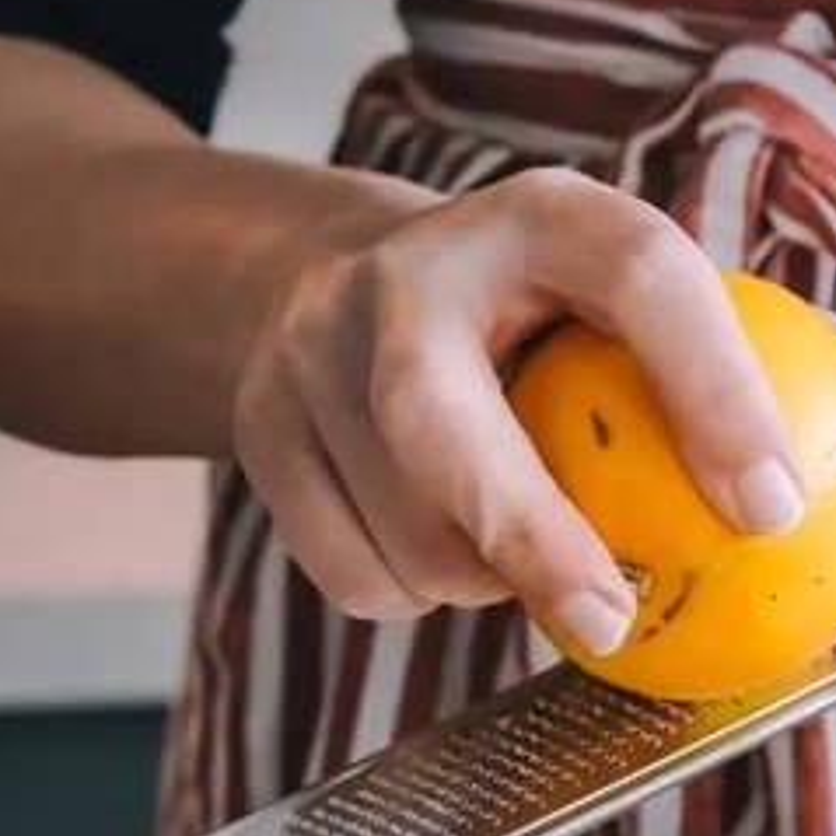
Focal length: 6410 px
Estimate the distance that separates the microplane grater at (582, 753) and the orange at (676, 529). No need to be exact. Say it as you would aloud.

Six centimetres.

The surface at (438, 445) — depth? No need to be exact. Say it as you would aloud.

One hundred twelve centimetres.

Is the distance from the camera to the microplane grater at (582, 753) greater than the distance to the surface at (68, 365)?

Nope.

Give me the range from the camera to the orange at (676, 529). No need to be exact. Say it as you would aloud.

One hundred twelve centimetres.

Measure the surface at (438, 445) to the surface at (68, 365), straight line. No need to be exact. Say it as you would aloud.

Twenty-five centimetres.

Find the distance between the surface at (795, 585) and the camera. No need to be exact. Say it as you would aloud.

One hundred fourteen centimetres.

Is the camera more than 210 centimetres away from the surface at (494, 264)?

Nope.

